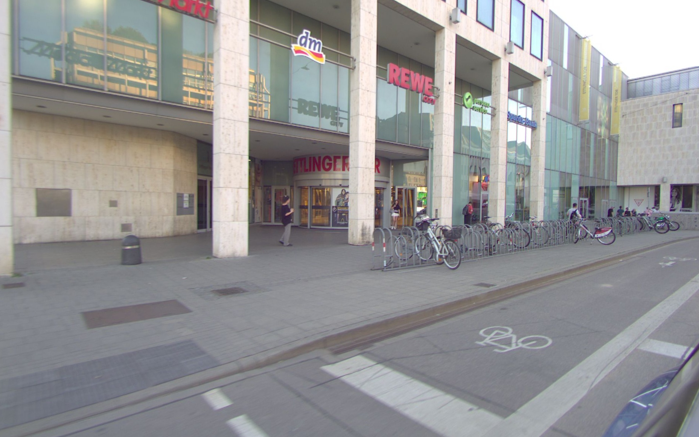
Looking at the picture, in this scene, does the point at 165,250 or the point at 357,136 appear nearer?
the point at 165,250

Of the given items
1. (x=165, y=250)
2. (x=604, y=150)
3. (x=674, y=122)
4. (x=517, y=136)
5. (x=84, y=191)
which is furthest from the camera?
(x=604, y=150)

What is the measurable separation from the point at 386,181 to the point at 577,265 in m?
14.3

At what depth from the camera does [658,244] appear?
1469 cm

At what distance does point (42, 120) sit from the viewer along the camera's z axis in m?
12.1

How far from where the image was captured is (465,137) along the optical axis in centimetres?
2366

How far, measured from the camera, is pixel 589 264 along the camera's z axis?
9651 mm

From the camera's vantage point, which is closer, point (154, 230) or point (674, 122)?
point (154, 230)

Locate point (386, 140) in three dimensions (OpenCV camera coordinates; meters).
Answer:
(1.93, -3.90, 19.35)

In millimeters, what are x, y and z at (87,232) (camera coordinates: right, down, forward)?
(-9315, 459, 13108)

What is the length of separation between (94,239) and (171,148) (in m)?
4.39

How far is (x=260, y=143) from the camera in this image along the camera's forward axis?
1815 centimetres

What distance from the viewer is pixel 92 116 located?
1281 cm

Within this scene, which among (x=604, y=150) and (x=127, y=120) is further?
(x=604, y=150)

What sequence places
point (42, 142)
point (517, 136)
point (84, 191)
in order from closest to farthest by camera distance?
point (42, 142) < point (84, 191) < point (517, 136)

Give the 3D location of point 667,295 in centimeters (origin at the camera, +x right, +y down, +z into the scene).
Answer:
(549, 127, 657)

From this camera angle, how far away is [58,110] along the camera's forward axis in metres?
11.9

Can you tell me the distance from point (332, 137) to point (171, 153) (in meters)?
6.90

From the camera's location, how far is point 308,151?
21.1 meters

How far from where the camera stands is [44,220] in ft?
40.2

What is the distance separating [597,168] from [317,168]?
33.6m

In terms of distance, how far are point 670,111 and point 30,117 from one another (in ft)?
182

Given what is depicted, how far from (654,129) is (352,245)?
1844 inches
